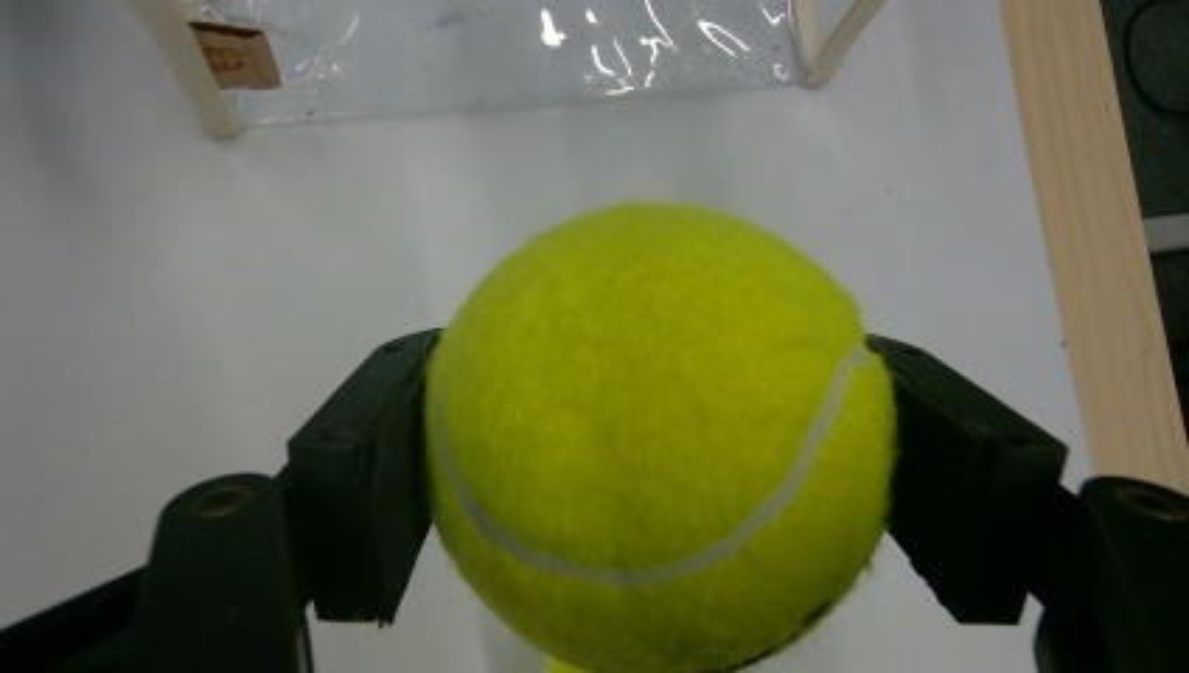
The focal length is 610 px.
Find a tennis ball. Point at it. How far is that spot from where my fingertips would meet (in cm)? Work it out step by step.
Where the fingertips would meet: pixel (641, 371), depth ≈ 11.2 cm
Tennis ball: pixel (663, 413), depth ≈ 6.6 cm
Ahead = object depth − fingertip depth = 6.6 − 11.2 = -4.6 cm
Right of the fingertips ≈ -0.1 cm
Down from the fingertips ≈ 0.2 cm
Distance = √(ahead² + right² + down²) = √((-4.6)² + (-0.1)² + 0.2²) = 4.6 cm
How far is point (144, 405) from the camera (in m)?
0.203
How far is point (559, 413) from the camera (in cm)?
6.9
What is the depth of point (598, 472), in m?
0.066
